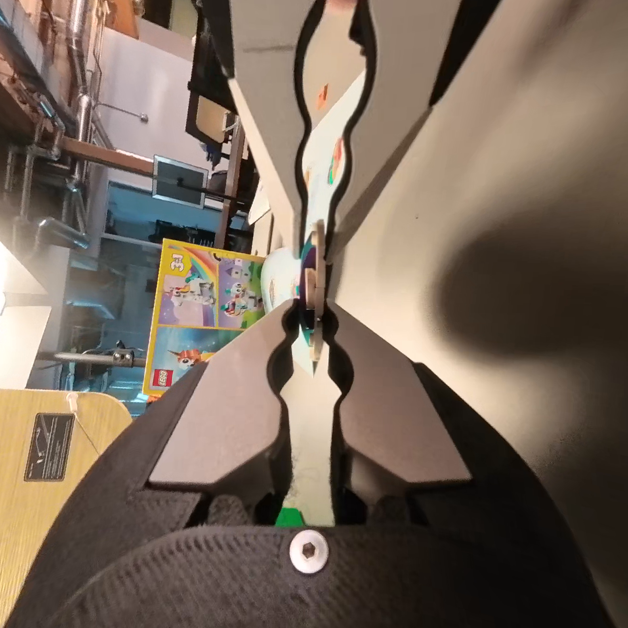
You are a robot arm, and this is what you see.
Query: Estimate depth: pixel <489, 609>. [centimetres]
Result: 4.2 cm.
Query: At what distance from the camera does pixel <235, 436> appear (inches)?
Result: 2.8 in.
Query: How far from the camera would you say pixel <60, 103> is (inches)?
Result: 162.5 in.
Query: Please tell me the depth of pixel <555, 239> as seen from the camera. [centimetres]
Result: 10.4 cm.
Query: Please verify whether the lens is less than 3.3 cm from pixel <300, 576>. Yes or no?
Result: No.
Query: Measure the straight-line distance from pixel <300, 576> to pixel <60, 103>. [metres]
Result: 5.783 m.
